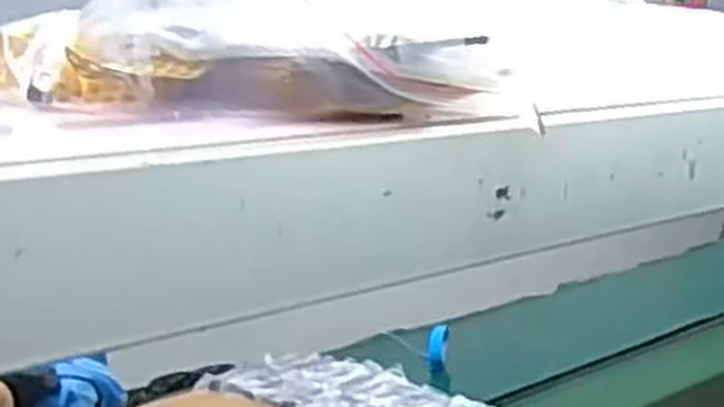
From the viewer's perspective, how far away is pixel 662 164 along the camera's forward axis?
0.420 m

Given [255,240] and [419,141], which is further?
[419,141]

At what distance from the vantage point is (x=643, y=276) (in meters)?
2.177

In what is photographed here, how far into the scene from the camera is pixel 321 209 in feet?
1.019

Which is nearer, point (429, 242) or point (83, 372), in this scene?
point (429, 242)

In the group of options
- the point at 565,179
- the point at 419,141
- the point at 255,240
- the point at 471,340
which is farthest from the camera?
the point at 471,340

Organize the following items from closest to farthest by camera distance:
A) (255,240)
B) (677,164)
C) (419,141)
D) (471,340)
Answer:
(255,240) → (419,141) → (677,164) → (471,340)

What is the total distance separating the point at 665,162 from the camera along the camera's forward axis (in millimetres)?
420

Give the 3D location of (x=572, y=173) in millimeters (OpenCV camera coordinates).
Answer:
(82, -12, 382)

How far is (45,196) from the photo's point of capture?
0.846ft

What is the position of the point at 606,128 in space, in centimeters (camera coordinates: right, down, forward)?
(9.8, -3.0, 39.1)

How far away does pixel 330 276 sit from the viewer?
1.045 feet

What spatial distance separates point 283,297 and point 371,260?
0.109 feet

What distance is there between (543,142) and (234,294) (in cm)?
13.4

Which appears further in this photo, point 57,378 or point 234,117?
point 57,378

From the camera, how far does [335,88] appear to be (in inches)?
13.98

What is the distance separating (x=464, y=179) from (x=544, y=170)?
41mm

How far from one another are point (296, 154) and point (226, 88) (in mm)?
123

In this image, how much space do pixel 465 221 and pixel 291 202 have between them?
0.241 feet

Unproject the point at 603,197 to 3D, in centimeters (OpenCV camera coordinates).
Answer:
(9.8, -0.2, 39.6)

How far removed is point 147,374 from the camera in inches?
75.39

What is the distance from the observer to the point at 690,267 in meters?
2.253

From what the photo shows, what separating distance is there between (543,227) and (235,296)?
132 millimetres
